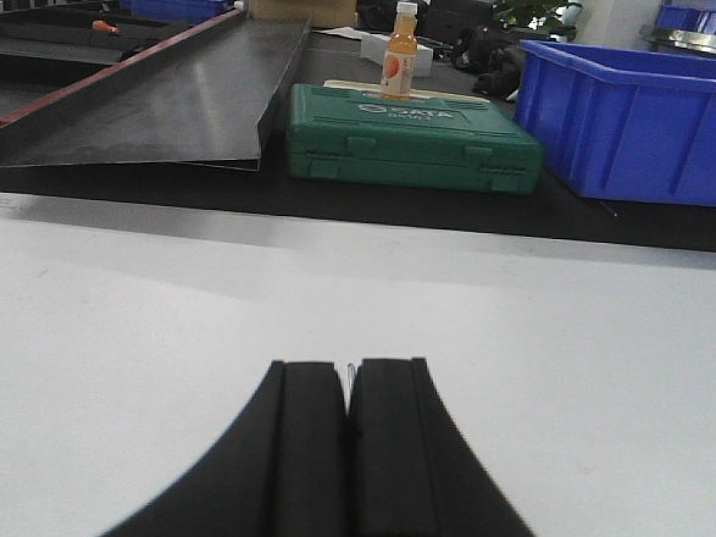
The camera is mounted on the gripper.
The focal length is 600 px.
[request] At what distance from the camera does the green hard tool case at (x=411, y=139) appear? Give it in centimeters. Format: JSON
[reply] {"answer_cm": 77.9}
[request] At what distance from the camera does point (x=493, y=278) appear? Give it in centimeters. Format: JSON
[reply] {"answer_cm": 68.0}
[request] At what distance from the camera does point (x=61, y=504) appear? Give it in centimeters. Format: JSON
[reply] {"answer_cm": 35.1}
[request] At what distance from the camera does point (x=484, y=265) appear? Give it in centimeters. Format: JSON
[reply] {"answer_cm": 70.7}
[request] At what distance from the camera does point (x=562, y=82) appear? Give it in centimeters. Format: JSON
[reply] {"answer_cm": 89.6}
